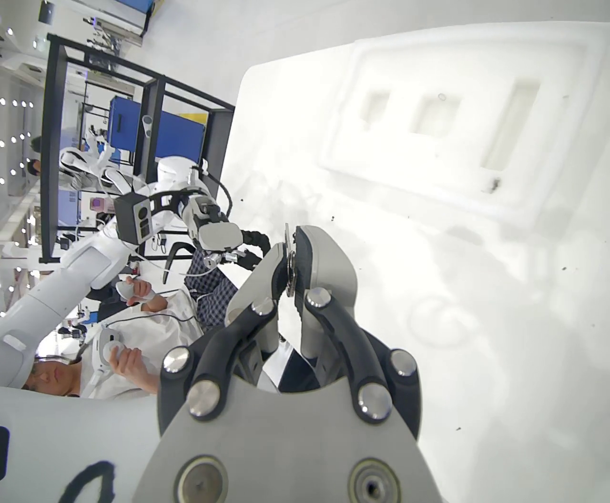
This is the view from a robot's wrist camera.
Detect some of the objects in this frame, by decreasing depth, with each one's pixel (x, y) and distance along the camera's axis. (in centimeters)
- blue cabinet: [178, 135]; 183.6 cm
- black metal frame: [62, 51]; 66.5 cm
- white foam tray: [485, 120]; 24.1 cm

